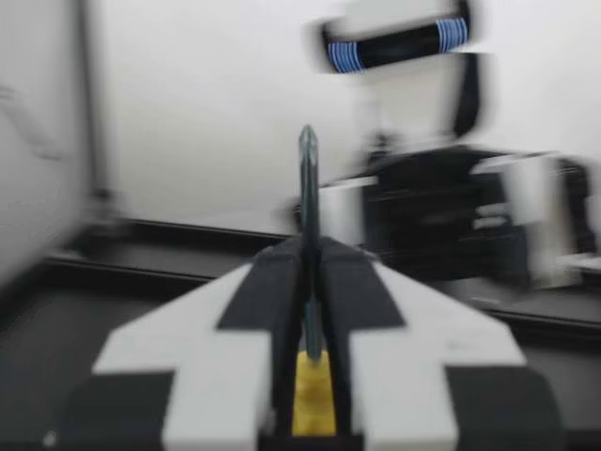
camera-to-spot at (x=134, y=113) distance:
82.8 cm
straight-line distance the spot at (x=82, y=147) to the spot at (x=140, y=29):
17.6 cm
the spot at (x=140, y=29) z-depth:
79.1 cm
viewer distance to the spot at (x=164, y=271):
69.4 cm
